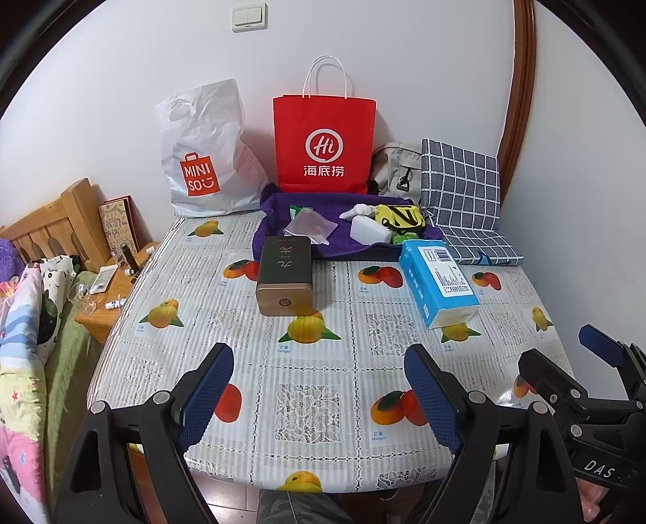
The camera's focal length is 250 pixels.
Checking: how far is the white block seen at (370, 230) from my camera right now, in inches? approx. 18.3in
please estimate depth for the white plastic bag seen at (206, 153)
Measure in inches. approx. 16.6in
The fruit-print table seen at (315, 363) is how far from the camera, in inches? approx. 12.7in
